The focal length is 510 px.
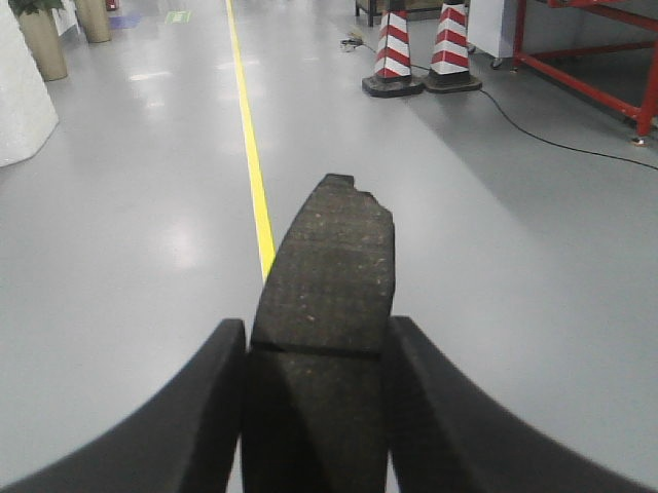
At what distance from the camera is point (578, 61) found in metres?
3.65

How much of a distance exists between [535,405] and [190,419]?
1.37m

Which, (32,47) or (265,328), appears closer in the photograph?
(265,328)

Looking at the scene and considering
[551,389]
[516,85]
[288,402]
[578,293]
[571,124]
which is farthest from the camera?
[516,85]

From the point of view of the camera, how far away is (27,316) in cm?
165.5

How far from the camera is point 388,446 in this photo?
0.411 ft

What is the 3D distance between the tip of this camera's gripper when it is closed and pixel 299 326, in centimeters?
0.7

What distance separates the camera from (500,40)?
138.57 inches

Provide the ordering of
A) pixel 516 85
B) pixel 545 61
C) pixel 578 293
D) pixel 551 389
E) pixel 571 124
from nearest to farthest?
pixel 551 389 → pixel 578 293 → pixel 571 124 → pixel 516 85 → pixel 545 61

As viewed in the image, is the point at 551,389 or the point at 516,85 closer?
the point at 551,389

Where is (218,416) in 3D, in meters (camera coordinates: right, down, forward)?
(-0.017, 0.032, 0.086)

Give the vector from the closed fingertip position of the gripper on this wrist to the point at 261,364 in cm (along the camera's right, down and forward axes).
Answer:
(-1.3, 0.3, -0.1)

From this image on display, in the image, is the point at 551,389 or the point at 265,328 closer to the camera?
the point at 265,328

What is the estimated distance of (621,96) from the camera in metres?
3.02

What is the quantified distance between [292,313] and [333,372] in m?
0.02

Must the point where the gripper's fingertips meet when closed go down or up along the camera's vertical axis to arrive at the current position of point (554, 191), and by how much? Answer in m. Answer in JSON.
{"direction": "up", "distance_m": 0.166}

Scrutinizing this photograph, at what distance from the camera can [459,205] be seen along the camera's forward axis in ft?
6.84

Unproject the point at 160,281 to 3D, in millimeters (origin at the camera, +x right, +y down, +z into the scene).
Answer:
(-541, 201, 1761)

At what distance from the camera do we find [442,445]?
0.256 feet

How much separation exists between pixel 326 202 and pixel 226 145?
2.68m

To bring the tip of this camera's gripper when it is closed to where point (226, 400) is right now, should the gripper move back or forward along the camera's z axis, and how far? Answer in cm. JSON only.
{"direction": "back", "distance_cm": 2.8}

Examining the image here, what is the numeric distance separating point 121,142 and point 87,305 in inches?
56.85

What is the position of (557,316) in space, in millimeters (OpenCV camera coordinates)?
(712, 276, 1517)

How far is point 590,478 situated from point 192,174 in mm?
2512

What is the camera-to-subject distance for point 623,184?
7.091 feet

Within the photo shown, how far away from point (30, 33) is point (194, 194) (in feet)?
8.24

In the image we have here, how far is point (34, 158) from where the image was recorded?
9.008 feet
